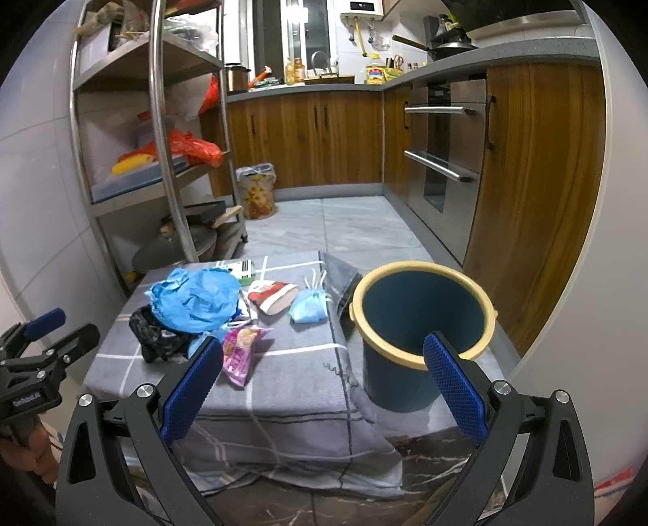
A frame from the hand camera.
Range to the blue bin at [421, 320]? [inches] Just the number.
21.7
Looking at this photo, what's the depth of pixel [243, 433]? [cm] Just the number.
31.4
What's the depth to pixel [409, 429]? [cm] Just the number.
43.7
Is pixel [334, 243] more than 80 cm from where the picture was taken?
Yes
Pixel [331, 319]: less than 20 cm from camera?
No
